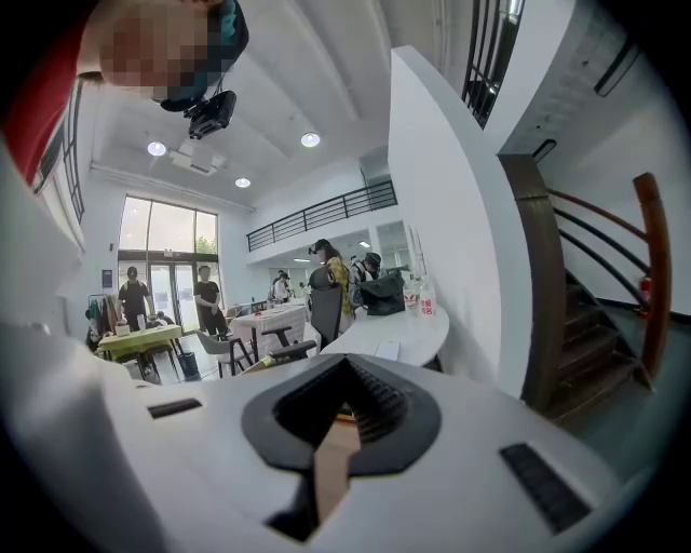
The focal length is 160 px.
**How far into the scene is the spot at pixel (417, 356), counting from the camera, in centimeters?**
I'd estimate 40.8 centimeters.

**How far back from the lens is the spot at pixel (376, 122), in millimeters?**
Its depth is about 3610 millimeters.

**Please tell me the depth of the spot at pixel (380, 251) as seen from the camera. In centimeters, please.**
Around 415.8 centimeters.

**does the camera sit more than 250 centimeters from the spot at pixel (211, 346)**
No

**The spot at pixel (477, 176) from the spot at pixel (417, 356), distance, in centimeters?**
The distance is about 50.8 centimeters.

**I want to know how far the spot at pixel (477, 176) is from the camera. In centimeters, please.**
Somewhere near 30.9 centimeters.

